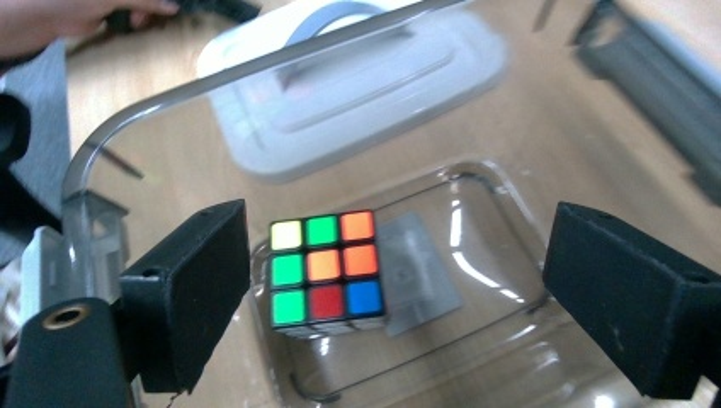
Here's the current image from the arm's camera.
Relative to the camera, the surface at (130, 26) sits at a depth of 35.6 cm.
Between the surface at (408, 138) and the surface at (252, 31), the nearer to the camera turns out to be the surface at (408, 138).
From where the picture was taken, the surface at (252, 220) is about 27.0 cm away.
The camera sees the surface at (522, 274) at a depth of 23.7 cm.
